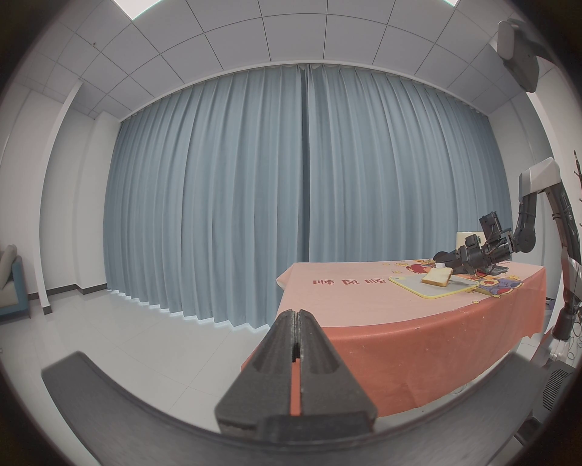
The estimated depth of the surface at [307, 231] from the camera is 1273 millimeters.
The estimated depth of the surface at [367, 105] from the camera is 1241 millimeters.
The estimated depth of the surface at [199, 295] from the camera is 1345 millimeters.
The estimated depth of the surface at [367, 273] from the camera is 558 millimeters.
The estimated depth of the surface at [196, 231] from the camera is 1359 millimeters.
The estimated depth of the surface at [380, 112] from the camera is 1259 millimeters.
